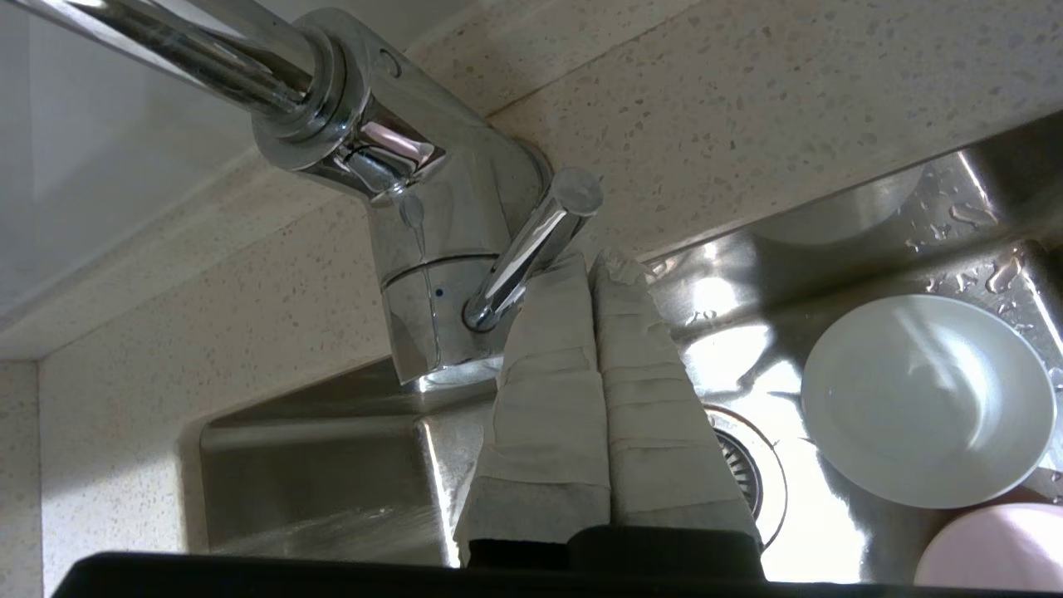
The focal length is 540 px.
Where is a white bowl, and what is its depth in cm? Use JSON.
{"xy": [928, 397], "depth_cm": 33.5}
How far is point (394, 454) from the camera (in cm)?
45.2
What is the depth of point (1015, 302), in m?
0.32
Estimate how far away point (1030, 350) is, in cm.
30.0
